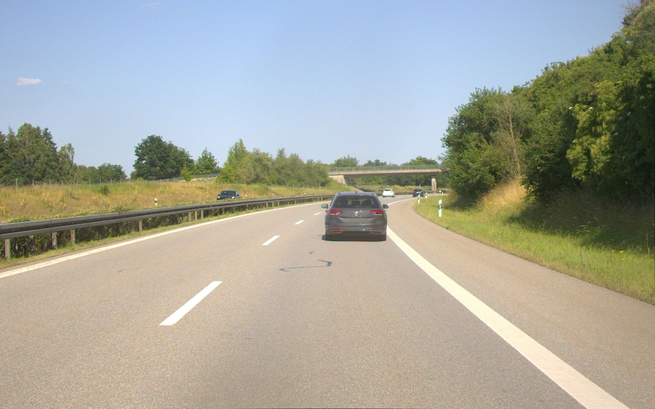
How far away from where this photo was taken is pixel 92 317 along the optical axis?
43.3ft

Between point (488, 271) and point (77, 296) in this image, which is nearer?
point (77, 296)

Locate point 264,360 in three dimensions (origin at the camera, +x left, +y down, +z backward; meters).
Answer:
(0.53, 1.38, -10.17)

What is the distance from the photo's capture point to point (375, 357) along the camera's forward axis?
10.5 meters

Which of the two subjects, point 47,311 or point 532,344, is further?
point 47,311

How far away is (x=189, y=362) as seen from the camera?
397 inches

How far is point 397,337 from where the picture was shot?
11886mm

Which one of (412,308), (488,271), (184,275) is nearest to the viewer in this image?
(412,308)

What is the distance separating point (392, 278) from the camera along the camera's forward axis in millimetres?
19254

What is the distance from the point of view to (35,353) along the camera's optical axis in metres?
10.5

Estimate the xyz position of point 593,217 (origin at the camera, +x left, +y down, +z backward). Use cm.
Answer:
(-930, 58, -4062)

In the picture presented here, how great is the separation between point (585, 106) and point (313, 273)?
19.0 metres

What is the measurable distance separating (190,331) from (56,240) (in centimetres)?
1744

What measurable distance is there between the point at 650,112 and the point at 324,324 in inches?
864

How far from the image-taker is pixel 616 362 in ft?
33.9

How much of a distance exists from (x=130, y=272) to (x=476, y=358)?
10.5 meters

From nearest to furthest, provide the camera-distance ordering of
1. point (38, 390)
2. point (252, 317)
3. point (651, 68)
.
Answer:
point (38, 390) < point (252, 317) < point (651, 68)

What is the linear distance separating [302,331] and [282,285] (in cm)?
568

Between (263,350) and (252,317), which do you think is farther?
(252,317)

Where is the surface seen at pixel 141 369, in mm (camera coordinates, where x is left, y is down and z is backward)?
(1498, 1374, -9545)

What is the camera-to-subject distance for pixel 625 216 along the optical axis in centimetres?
3548

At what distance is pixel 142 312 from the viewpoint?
13789mm

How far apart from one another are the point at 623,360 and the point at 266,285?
8.32 meters
